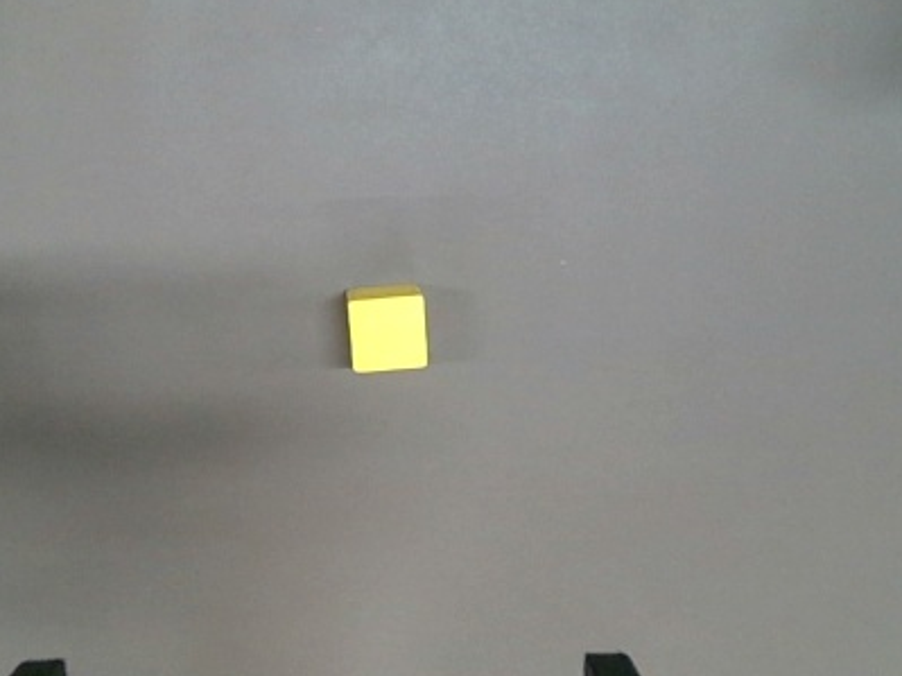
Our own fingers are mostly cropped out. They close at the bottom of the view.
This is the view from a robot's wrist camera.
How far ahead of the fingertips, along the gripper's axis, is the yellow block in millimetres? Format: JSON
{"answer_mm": 416}
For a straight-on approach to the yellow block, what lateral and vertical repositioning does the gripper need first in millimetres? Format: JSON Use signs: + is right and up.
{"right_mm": 16, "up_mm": 21}
